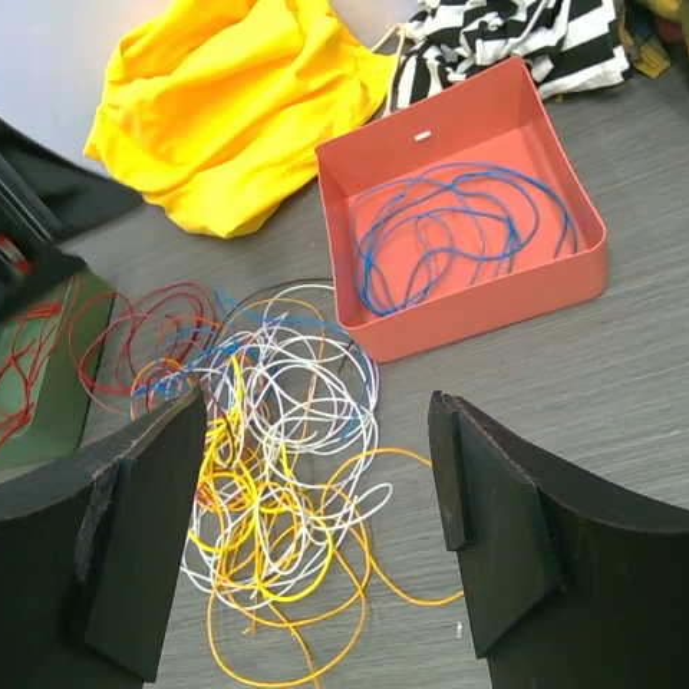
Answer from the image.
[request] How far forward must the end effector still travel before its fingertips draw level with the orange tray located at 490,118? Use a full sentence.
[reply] For the fingertips to be even with the orange tray located at 490,118, the arm must advance 37.5 cm.
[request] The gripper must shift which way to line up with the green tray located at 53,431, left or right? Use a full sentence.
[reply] The side of the gripper that the green tray located at 53,431 is on is the left.
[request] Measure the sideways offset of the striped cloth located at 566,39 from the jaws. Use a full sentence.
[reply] The lateral shift required before the jaws line up with the striped cloth located at 566,39 is 19.1 cm right.
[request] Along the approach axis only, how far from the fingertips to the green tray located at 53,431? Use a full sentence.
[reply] Moving straight along its axis, the tool tip reaches the level of the green tray located at 53,431 after 18.5 cm.
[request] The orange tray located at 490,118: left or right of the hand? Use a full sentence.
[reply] With the gripper as reference, the orange tray located at 490,118 sits to the right.
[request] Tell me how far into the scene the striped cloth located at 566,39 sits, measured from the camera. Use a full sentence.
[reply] By my estimate, the striped cloth located at 566,39 is 44.5 cm from the camera.
